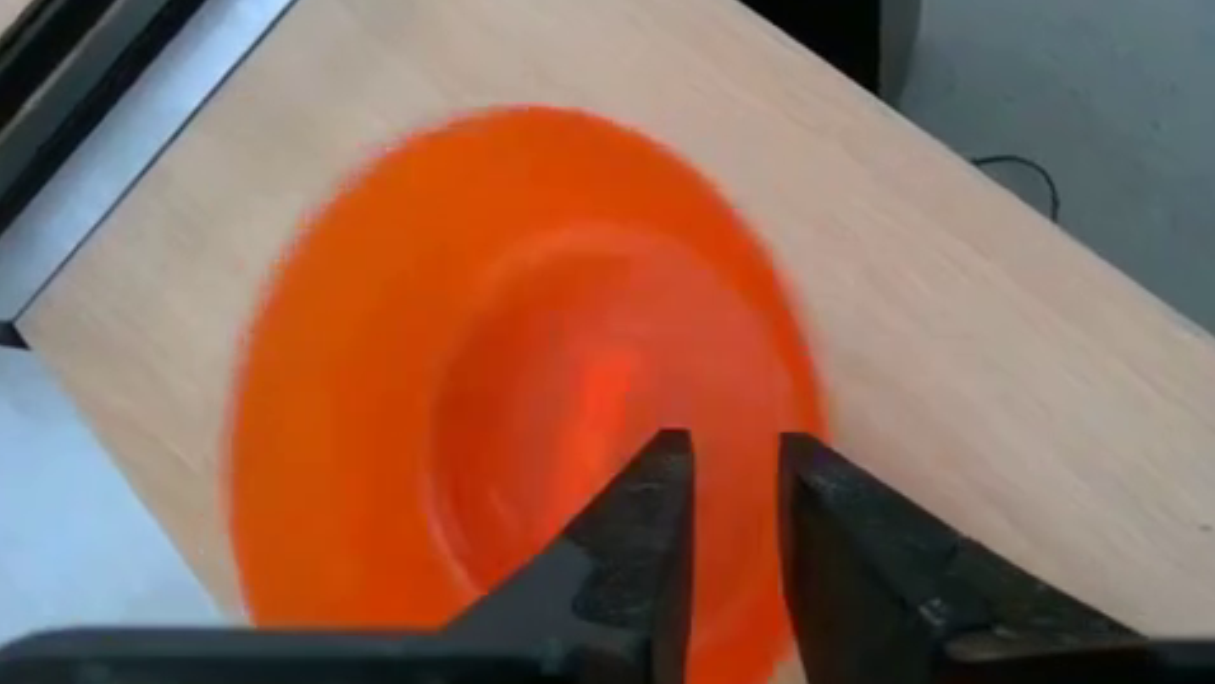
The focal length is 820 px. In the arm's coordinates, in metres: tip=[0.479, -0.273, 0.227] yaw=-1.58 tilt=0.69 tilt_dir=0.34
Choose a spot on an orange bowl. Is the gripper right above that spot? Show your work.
Orange bowl: at (524, 311)
Where the gripper would land: (804, 506)
Gap right in the image ≈ -0.060 m
Gap up in the image ≈ 0.043 m
Image right, in the arm's axes = (cos(yaw), sin(yaw)) = (cos(-1.58), sin(-1.58)) = (-0.009, -1.000)
Image up, in the arm's axes = (-sin(yaw), cos(yaw)) = (1.000, -0.009)
Move = gap right × image right + gap up × image up = -0.060 × (-0.009, -1.000) + 0.043 × (1.000, -0.009) = (0.044, 0.060) m
New position = tip + move = (0.479, -0.273) + (0.044, 0.060) = (0.523, -0.213) m
Length of the move = √(0.044² + 0.060²) = 0.074 m
Lined up (within 0.02 m)? 0.074 ≥ 0.02, so no
